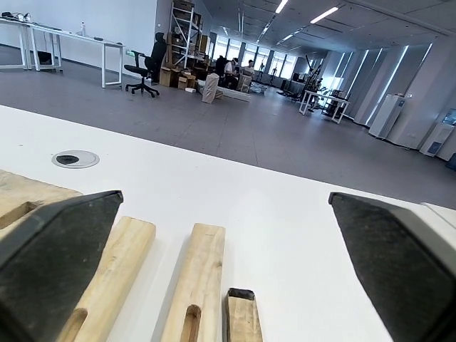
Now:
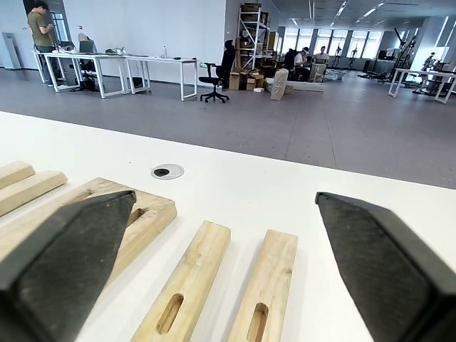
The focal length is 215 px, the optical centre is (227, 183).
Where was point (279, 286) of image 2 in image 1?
[210, 283]
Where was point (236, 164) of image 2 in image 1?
[165, 157]
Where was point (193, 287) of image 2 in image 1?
[102, 298]
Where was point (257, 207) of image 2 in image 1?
[187, 202]
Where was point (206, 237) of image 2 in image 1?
[124, 235]
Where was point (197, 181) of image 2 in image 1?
[115, 172]
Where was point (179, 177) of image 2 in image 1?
[92, 167]
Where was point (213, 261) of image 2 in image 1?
[132, 263]
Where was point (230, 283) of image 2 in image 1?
[153, 287]
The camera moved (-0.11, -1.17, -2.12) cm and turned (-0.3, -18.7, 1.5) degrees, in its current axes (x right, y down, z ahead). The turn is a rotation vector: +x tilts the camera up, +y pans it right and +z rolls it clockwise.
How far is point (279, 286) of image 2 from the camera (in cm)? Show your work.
Same point in image 1: (210, 283)
Lens distortion: small
Corrected for the turn = (210, 283) rotated by (0.3, 18.7, -1.5) degrees = (284, 284)
Disparity in x = 284 - 279 = 5 px, too small to triangulate
Estimated depth ≈ 18.9 cm
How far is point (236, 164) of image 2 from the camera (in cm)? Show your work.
Same point in image 1: (165, 157)
Lens distortion: small
Corrected for the turn = (165, 157) rotated by (0.3, 18.7, -1.5) degrees = (236, 158)
Disparity in y = 158 - 164 = -6 px, too small to triangulate
Estimated depth ≈ 42.8 cm
